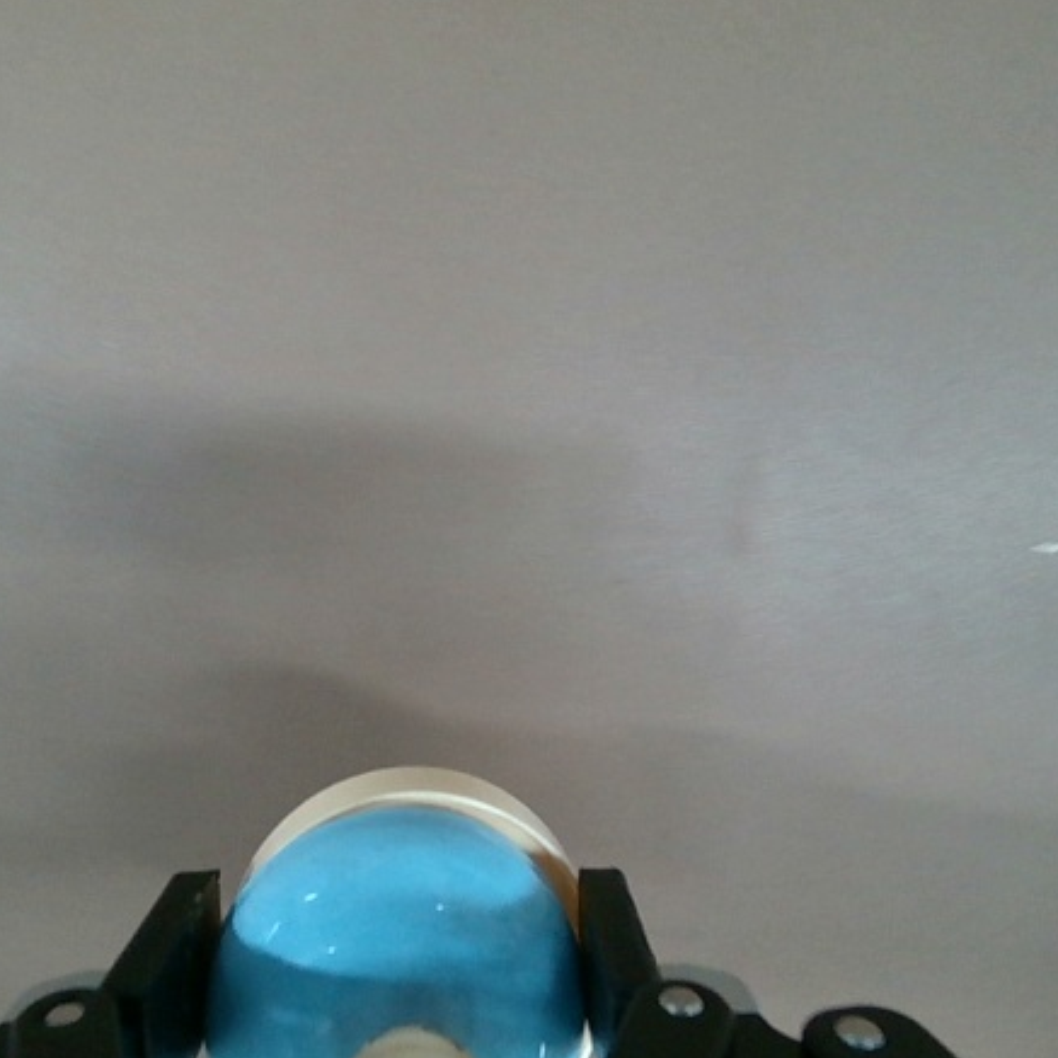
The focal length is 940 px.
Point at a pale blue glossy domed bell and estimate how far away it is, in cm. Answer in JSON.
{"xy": [395, 981], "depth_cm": 12.3}
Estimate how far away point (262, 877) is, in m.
0.138
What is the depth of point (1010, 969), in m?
0.234
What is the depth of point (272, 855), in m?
0.143
